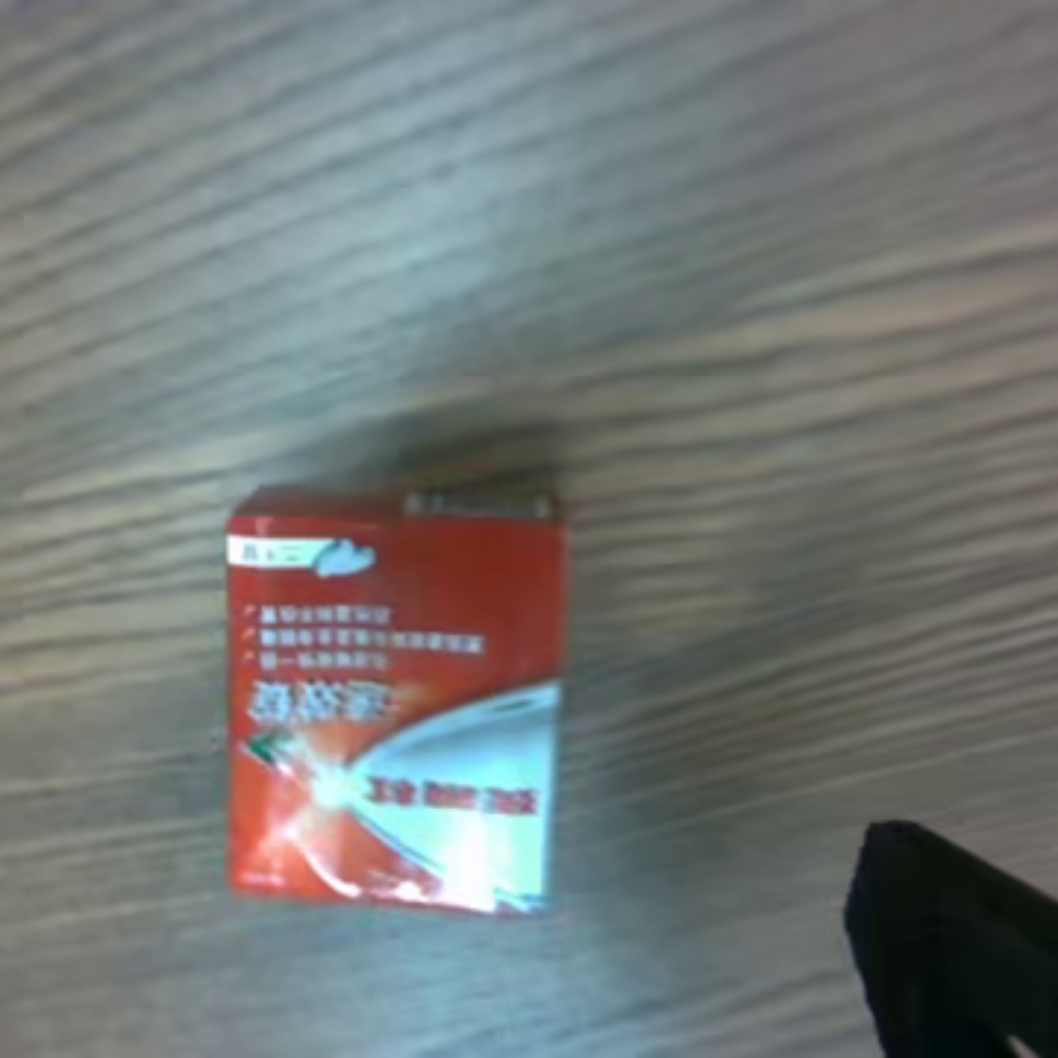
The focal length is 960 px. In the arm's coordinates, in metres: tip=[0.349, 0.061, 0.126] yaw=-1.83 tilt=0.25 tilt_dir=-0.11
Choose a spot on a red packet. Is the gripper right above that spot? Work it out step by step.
Red packet: at (395, 589)
Going straight down, the gripper lands at: (411, 627)
Offset right in the image: about -0.003 m
Offset up in the image: about 0.007 m
Image right, in the arm's axes = (cos(yaw), sin(yaw)) = (cos(-1.83), sin(-1.83)) = (-0.256, -0.967)
Image up, in the arm's axes = (-sin(yaw), cos(yaw)) = (0.967, -0.256)
Move = offset right * image right + offset up * image up = -0.003 * (-0.256, -0.967) + 0.007 * (0.967, -0.256) = (0.008, 0.001) m
New position = tip + move = (0.349, 0.061) + (0.008, 0.001) = (0.357, 0.062) m
Distance to move = sqrt(0.008^2 + 0.001^2) = 0.008 m
Lined up (within 0.02 m)? 0.008 < 0.02, so yes
